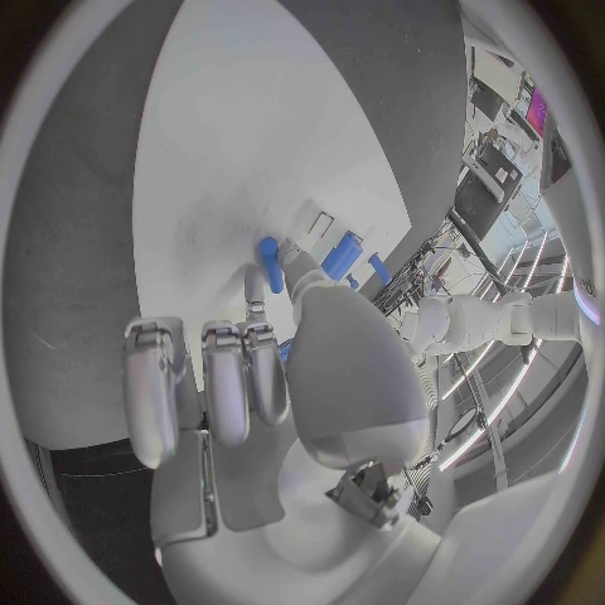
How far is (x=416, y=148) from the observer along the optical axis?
135 mm

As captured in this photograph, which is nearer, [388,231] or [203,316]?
[203,316]

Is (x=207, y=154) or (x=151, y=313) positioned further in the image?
(x=151, y=313)

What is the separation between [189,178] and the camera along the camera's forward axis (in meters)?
0.07

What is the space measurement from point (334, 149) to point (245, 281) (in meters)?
0.10

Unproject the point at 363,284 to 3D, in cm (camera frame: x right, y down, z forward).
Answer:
(14.4, -3.0, 34.9)

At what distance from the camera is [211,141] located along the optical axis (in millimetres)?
61

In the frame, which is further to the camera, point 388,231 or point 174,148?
point 388,231

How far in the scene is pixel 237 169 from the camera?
78mm

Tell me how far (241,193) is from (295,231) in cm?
5.5

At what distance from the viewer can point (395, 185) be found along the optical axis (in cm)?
16.4

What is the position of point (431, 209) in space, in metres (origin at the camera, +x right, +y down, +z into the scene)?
(0.314, -0.172, 0.299)

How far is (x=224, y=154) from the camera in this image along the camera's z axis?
0.07 m

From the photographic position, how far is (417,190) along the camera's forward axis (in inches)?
8.00

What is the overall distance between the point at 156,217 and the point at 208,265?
4.6 centimetres

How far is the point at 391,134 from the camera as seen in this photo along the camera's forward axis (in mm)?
109

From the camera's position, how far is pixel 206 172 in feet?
0.23

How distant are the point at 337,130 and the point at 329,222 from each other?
2.41 inches

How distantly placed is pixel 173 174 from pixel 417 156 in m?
0.24

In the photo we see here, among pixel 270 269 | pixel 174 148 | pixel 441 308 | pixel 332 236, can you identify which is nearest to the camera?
pixel 174 148

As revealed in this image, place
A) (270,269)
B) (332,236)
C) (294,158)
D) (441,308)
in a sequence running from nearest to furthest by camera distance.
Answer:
1. (294,158)
2. (270,269)
3. (332,236)
4. (441,308)

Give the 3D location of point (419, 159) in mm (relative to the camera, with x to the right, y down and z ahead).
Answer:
(154, -144, 152)

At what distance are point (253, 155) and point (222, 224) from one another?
39 mm
